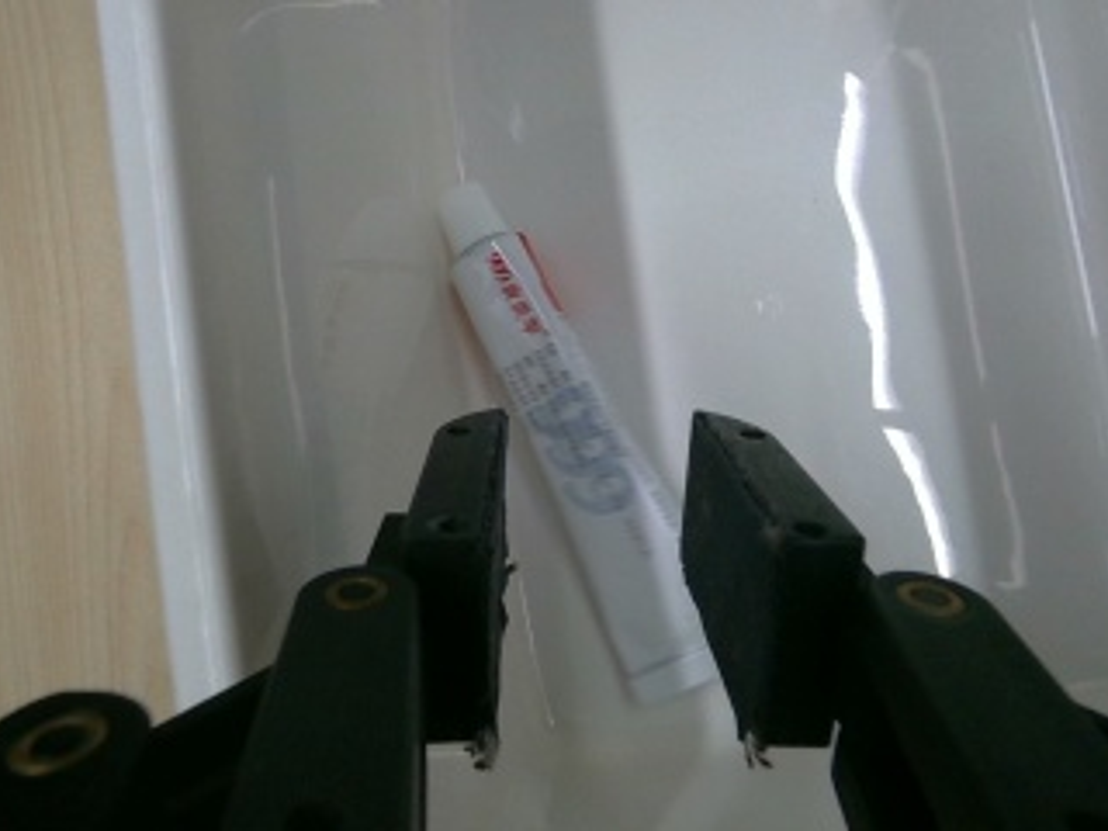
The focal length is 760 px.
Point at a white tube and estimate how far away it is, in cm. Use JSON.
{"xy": [621, 514], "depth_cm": 18.6}
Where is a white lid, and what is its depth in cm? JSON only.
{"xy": [469, 216], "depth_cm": 20.3}
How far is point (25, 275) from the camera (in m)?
0.226
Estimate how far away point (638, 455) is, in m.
0.189
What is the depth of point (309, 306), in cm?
21.5
